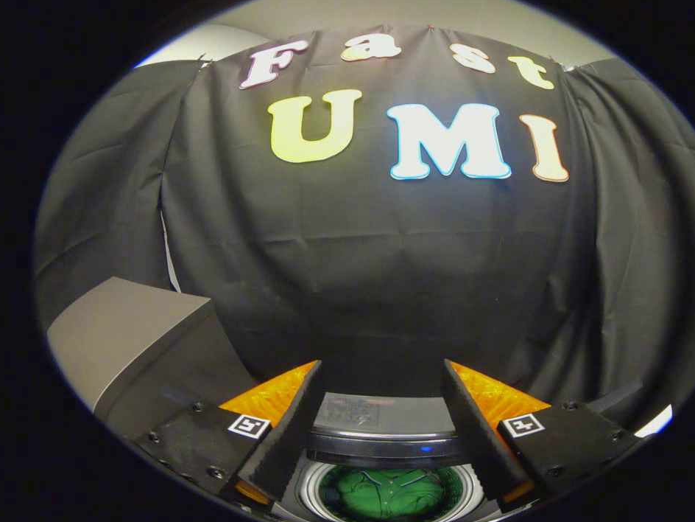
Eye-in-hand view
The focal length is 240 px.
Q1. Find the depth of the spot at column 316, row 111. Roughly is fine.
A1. 27 inches.

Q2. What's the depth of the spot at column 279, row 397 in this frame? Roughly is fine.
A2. 4 inches.

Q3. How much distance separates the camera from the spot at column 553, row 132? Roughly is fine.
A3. 19 inches.

